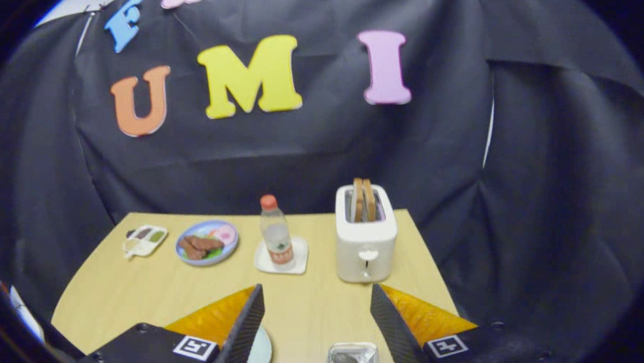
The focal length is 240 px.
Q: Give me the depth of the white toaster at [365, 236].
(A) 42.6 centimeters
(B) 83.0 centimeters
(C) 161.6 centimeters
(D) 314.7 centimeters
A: A
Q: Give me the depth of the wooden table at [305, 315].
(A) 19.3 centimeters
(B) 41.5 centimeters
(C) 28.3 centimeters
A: B
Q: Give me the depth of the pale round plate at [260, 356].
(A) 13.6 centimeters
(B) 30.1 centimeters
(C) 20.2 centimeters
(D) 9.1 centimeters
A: B
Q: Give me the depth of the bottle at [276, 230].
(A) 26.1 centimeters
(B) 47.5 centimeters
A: B
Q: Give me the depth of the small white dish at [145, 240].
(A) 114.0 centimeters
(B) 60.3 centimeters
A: B
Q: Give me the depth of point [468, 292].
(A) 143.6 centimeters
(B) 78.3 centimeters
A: B
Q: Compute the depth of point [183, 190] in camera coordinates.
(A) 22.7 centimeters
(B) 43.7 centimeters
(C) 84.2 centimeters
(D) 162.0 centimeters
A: C
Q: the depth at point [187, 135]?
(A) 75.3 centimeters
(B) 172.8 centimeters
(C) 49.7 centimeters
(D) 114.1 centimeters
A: A
